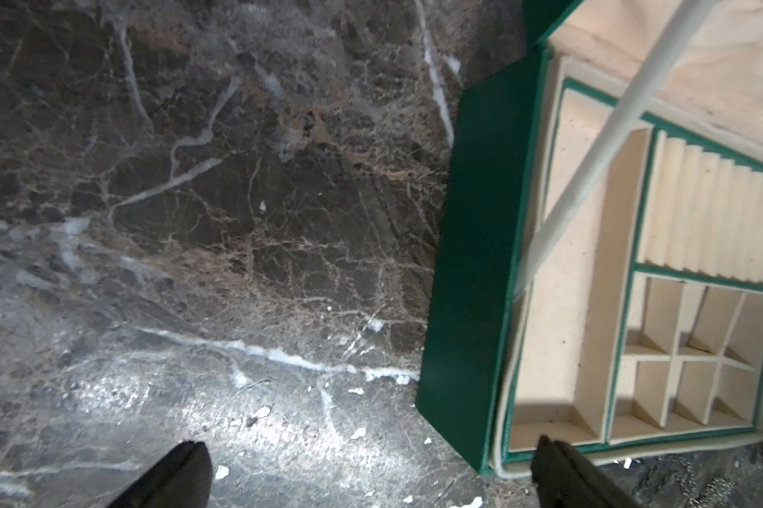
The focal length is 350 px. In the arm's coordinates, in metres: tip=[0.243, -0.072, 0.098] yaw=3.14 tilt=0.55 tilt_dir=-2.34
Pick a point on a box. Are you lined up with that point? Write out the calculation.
Box: at (470, 259)
Spot straight below the gripper: (304, 353)
Error right in the image: about 0.076 m
Error up in the image: about 0.044 m
Image right, in the arm's axes = (cos(yaw), sin(yaw)) = (cos(3.14), sin(3.14)) = (-1.000, 0.002)
Image up, in the arm's axes = (-sin(yaw), cos(yaw)) = (-0.002, -1.000)
Move = error right * image right + error up * image up = 0.076 * (-1.000, 0.002) + 0.044 * (-0.002, -1.000) = (-0.076, -0.044) m
New position = tip + move = (0.243, -0.072) + (-0.076, -0.044) = (0.167, -0.116) m
Length of the move = sqrt((-0.076)^2 + (-0.044)^2) = 0.088 m
Lined up (within 0.02 m)? 0.088 >= 0.02, so no
